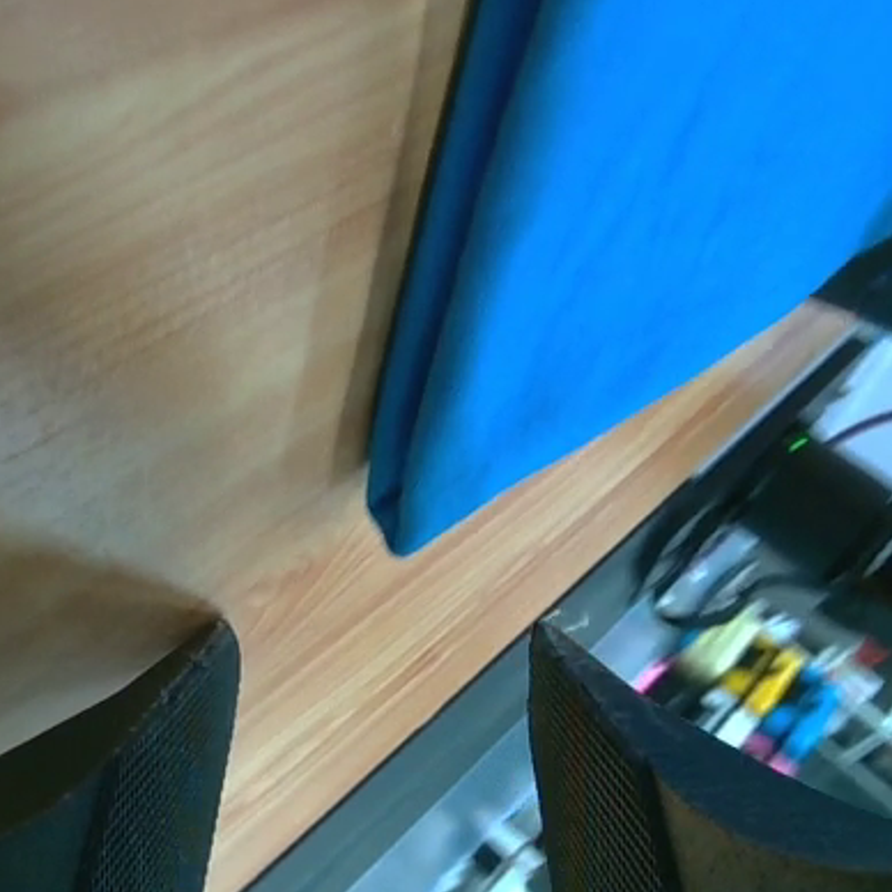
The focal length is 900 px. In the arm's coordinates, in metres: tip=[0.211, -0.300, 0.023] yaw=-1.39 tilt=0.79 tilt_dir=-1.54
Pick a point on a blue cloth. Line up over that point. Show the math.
Blue cloth: at (677, 141)
Where the gripper would land: (299, 574)
Error right in the image ≈ 0.067 m
Error up in the image ≈ 0.060 m
Image right, in the arm's axes = (cos(yaw), sin(yaw)) = (cos(-1.39), sin(-1.39)) = (0.180, -0.984)
Image up, in the arm's axes = (-sin(yaw), cos(yaw)) = (0.984, 0.180)
Move = error right × image right + error up × image up = 0.067 × (0.180, -0.984) + 0.060 × (0.984, 0.180) = (0.071, -0.055) m
New position = tip + move = (0.211, -0.300) + (0.071, -0.055) = (0.282, -0.355) m
Distance to move = √(0.071² + (-0.055)²) = 0.090 m
Lined up already (within 0.02 m)? 0.090 ≥ 0.02, so no
